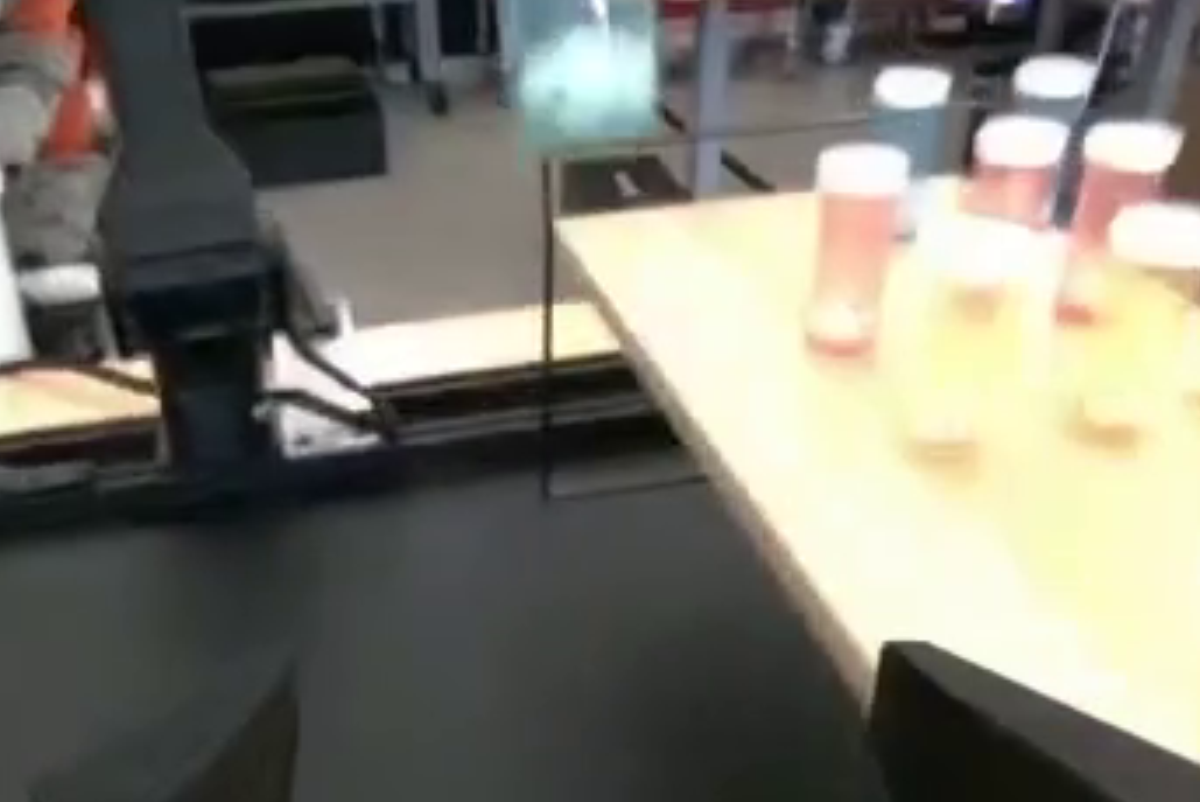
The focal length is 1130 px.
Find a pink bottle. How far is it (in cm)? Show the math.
Location: (862, 169)
Endpoints: (850, 356), (864, 146)
Apparent size = sqrt((864 - 850)**2 + (356 - 146)**2) = 210 px
Actual size ~ 6.7 cm
Depth = focal length * actual size / apparent size = 1130 * 6.7 / 210 = 36.1 cm
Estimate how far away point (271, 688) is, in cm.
9.5
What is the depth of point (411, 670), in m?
0.468
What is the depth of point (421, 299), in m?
2.818
